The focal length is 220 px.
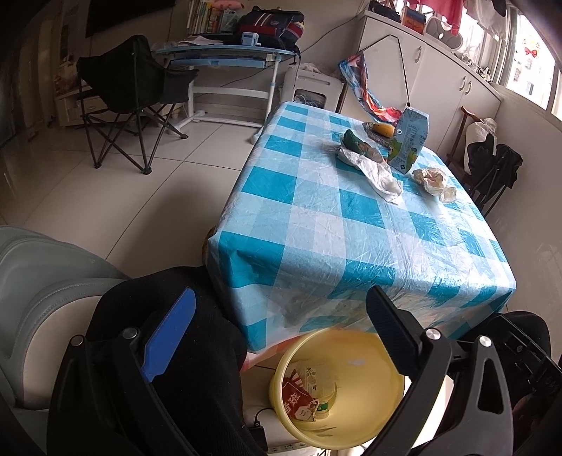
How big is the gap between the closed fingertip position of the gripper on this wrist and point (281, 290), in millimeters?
79

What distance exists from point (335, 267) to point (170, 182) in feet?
2.972

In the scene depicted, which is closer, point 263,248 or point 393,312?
point 393,312

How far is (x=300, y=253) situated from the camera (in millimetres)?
179

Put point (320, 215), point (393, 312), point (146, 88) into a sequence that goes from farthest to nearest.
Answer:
point (146, 88), point (320, 215), point (393, 312)

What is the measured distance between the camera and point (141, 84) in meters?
0.603

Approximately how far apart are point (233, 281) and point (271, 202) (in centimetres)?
8.6

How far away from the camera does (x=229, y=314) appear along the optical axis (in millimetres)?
220

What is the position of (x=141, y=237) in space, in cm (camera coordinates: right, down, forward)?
(-48.3, 3.5, 65.0)

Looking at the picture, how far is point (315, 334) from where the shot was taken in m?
0.296

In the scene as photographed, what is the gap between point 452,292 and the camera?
7.24 inches

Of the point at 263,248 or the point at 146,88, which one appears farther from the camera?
the point at 146,88

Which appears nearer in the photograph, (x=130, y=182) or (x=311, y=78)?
(x=130, y=182)

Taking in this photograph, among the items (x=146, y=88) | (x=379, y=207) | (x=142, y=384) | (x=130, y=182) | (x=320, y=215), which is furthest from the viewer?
(x=130, y=182)

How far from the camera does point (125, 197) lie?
75.7 cm

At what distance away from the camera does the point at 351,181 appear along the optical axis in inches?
11.05

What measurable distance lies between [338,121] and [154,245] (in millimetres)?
670

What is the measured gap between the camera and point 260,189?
0.229 m

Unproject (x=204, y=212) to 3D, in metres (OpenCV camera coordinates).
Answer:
(-0.285, -0.061, 0.787)

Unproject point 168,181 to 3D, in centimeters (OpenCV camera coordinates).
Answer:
(-50.0, -21.0, 87.1)

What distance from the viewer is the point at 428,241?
225mm

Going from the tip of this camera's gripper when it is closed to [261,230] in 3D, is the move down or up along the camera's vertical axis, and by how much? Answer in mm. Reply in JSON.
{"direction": "up", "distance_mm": 32}

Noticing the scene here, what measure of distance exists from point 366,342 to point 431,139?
1488 mm

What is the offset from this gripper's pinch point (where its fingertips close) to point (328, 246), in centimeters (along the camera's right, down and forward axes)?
(4.4, -1.8, 5.9)

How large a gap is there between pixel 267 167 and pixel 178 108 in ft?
5.004

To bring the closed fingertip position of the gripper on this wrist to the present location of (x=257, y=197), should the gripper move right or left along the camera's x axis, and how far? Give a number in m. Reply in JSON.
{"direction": "left", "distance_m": 0.022}

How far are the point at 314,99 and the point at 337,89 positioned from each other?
0.522 ft
